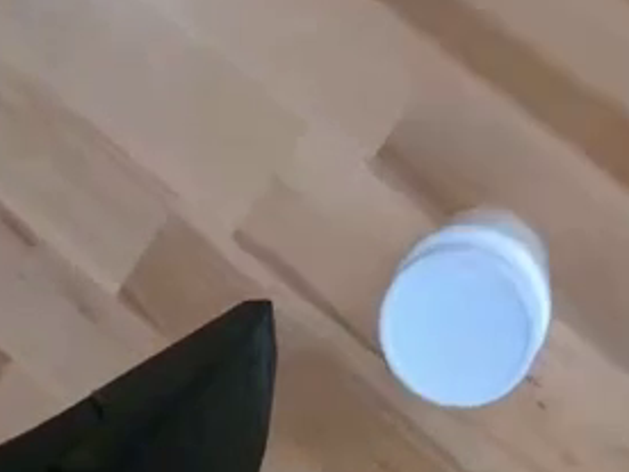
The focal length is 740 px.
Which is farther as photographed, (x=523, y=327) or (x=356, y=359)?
(x=356, y=359)

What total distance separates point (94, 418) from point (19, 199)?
0.719 ft

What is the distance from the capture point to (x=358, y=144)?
0.770 feet

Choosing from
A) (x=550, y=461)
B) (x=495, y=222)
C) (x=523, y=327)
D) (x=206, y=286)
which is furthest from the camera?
(x=206, y=286)

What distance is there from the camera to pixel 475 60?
0.220 meters

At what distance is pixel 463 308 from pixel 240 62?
0.123m

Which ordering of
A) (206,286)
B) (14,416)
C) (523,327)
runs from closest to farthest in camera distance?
(523,327), (206,286), (14,416)

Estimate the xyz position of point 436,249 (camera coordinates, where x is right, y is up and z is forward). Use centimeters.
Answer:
(2.8, -0.3, 16.4)

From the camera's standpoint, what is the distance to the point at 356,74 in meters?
0.232

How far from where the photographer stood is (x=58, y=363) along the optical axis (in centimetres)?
27.9

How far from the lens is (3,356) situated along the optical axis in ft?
0.938

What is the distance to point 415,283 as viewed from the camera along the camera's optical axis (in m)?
0.163

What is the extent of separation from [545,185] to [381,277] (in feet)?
0.195

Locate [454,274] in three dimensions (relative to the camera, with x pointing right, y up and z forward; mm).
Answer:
(31, -8, 160)

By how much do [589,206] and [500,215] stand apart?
27 mm

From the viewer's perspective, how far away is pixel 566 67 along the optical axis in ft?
0.695

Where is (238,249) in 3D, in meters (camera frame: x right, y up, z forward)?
(-0.024, -0.004, 0.252)

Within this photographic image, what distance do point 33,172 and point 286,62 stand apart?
10.0 centimetres

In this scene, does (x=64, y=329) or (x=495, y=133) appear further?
(x=64, y=329)

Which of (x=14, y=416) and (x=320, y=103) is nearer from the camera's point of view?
(x=320, y=103)

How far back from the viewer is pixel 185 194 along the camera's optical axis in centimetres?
25.5

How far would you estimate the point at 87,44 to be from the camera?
0.259 meters
